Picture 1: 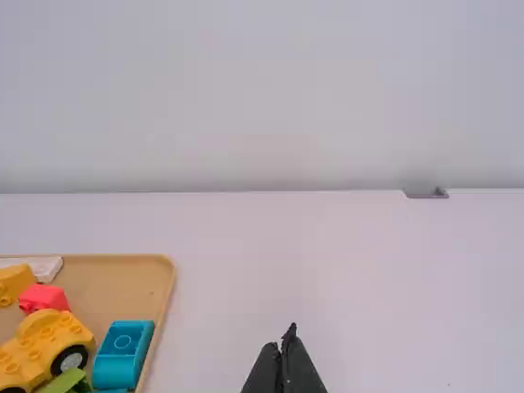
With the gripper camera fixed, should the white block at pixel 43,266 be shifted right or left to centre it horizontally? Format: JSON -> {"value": "right"}
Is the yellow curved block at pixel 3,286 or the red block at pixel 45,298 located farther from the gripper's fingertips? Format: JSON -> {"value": "yellow curved block"}
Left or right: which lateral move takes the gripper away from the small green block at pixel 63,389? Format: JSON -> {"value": "right"}
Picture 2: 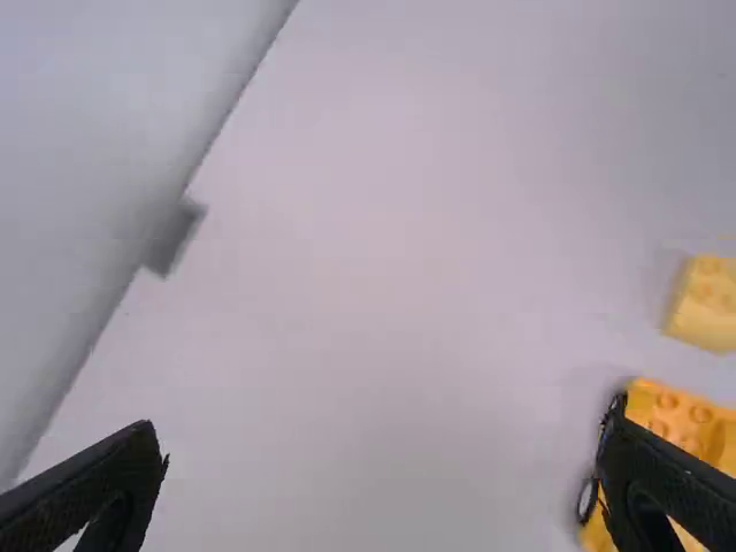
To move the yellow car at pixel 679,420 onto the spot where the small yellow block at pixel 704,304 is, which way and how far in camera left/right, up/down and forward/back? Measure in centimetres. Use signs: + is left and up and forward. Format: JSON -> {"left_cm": -2.4, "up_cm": 5.9, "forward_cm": 1.5}
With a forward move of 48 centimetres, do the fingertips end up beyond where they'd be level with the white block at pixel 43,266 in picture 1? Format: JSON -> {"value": true}
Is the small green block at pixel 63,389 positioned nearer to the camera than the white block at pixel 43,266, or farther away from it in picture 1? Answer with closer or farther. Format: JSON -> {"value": "closer"}
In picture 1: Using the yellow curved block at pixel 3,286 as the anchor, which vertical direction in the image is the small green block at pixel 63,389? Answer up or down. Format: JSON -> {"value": "down"}
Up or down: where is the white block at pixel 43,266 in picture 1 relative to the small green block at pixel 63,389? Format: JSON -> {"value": "up"}
